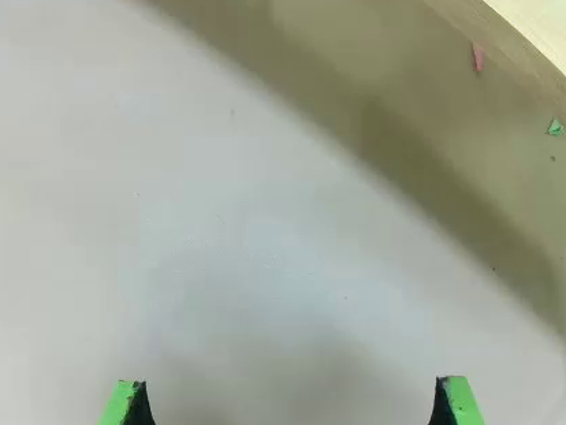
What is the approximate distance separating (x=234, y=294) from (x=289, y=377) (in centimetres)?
5.0

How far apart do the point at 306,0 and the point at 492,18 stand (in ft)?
0.64

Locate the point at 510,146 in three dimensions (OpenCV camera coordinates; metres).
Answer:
(0.138, -0.042, 0.278)

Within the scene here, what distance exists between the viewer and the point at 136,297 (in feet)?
0.77

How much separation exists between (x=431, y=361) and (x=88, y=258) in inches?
7.38

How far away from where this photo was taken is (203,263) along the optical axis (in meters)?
0.24

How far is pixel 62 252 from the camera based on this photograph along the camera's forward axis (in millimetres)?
234

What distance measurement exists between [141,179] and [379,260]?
13.0 cm

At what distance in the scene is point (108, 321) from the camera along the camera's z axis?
231 mm

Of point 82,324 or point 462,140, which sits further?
point 462,140

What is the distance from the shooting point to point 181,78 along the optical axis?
257mm

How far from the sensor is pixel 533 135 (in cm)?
28.2

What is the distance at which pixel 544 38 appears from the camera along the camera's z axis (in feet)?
0.33

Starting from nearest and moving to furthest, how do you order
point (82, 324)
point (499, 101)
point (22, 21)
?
point (82, 324) → point (22, 21) → point (499, 101)

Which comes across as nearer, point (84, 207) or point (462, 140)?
point (84, 207)

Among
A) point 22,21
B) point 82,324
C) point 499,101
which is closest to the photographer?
point 82,324

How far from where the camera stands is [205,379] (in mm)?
233

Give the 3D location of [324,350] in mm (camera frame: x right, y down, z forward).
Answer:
(21, 70, 243)

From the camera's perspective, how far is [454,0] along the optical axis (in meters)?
0.11

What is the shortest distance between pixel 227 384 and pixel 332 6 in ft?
0.72

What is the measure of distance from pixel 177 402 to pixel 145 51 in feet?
0.61

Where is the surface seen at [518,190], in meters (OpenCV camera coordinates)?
(0.141, -0.015, 0.273)
